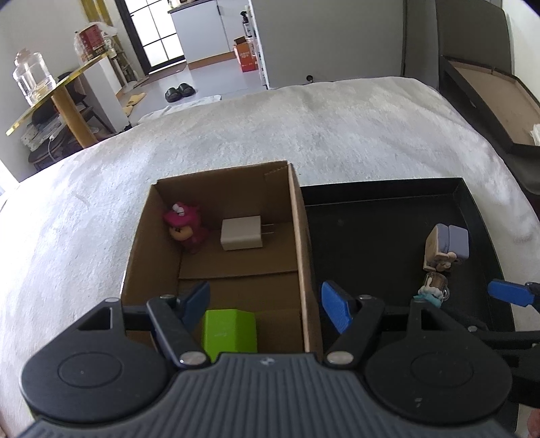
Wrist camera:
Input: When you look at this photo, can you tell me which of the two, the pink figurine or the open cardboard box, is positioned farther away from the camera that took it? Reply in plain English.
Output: The pink figurine is deeper.
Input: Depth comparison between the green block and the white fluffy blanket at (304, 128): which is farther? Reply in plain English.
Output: My answer is the white fluffy blanket.
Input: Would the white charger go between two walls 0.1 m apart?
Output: yep
